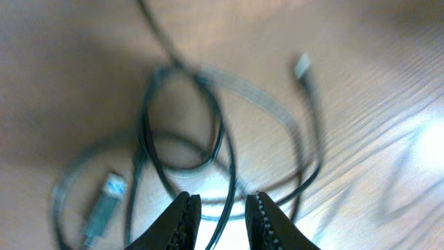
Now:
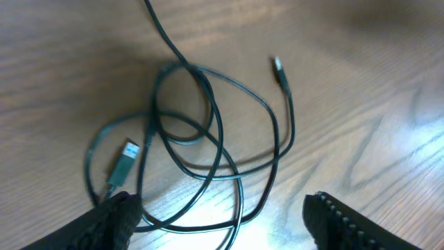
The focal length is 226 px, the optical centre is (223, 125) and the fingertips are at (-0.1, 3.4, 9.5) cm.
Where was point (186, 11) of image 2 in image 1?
out of view
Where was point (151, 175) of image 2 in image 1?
[143, 218]
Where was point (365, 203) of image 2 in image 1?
[403, 235]
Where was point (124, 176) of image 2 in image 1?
[105, 222]
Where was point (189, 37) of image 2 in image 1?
[188, 33]
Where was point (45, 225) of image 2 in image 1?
out of view
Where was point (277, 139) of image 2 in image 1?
[301, 161]
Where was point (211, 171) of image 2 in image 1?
[226, 209]
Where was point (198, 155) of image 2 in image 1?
[203, 186]
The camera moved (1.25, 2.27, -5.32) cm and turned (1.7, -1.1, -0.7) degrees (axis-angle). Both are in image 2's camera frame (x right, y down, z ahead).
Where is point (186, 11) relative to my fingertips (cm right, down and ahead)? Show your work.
Match in image 1: out of view, so can't triangulate
Estimated depth ≈ 24.7 cm
Right of the camera = (x − centre x) × depth ÷ focal length = (186 − 223) × 24.7 ÷ 226 = -4.0 cm
Down from the camera = (y − centre y) × depth ÷ focal length = (11 − 125) × 24.7 ÷ 226 = -12.5 cm
From the fingertips = (right, down, depth) − fingertips = (-4.0, -12.5, 24.7) − (-0.1, 3.4, 9.5) = (-3.9, -15.9, 15.2) cm
Is that point where the fingertips would close? no
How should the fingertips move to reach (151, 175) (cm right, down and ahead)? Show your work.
Match in image 1: (143, 218)
Lens distortion: small
Without the rotation = (143, 218) rotated by (-1.7, 1.1, 0.7) degrees = (146, 224)
Parallax in y = 224 − 175 = 49 px
Pixels from centre = 224 − 125 = 99 px
Depth = (focal length × move down − pixels from centre × move ahead) ÷ parallax = (226 × 2.27 − 99 × (-5.32)) ÷ 49 = (513.02 − (-526.68)) ÷ 49 = 1039.7 ÷ 49 = 21.2 cm
Right of the camera = (x − centre x) × depth ÷ focal length = (151 − 223) × 21.2 ÷ 226 = -6.8 cm
Down from the camera = (y − centre y) × depth ÷ focal length = (175 − 125) × 21.2 ÷ 226 = 4.7 cm
From the fingertips = (right, down, depth) − fingertips = (-6.8, 4.7, 21.2) − (-0.1, 3.4, 9.5) = (-6.7, 1.3, 11.7) cm
Is that point where the fingertips would close? no
